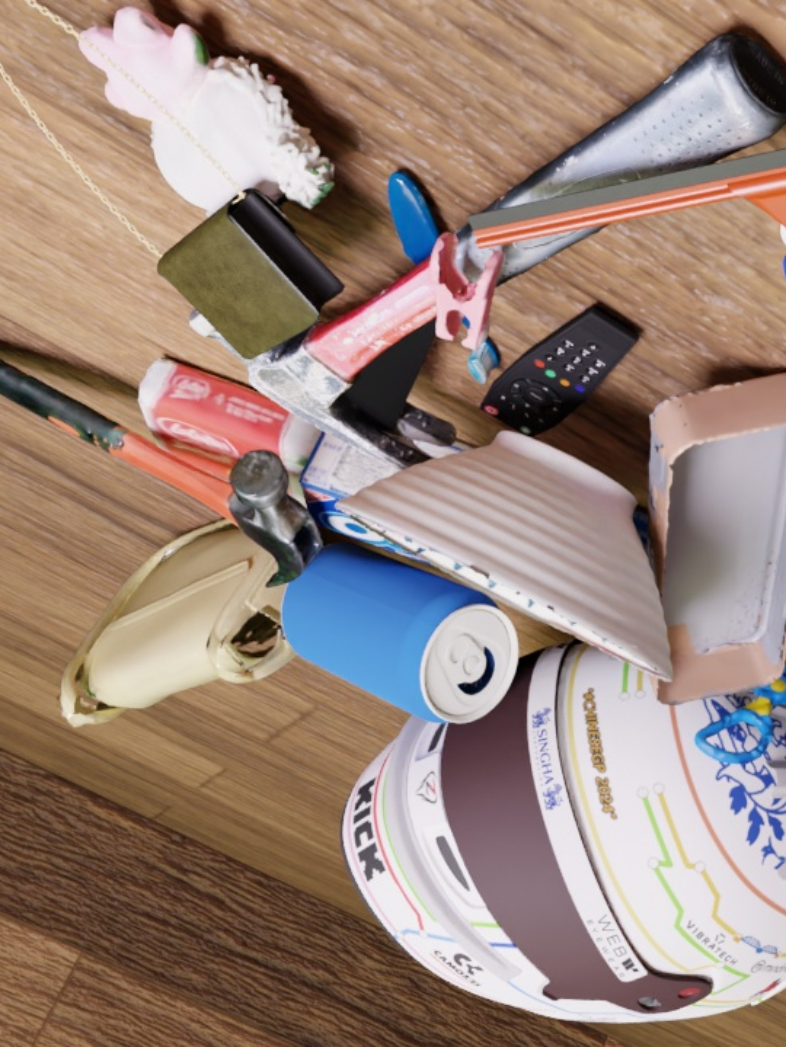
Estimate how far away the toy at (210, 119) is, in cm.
54.9
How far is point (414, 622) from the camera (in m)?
0.75
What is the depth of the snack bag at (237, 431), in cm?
81.0
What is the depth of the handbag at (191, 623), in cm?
93.6
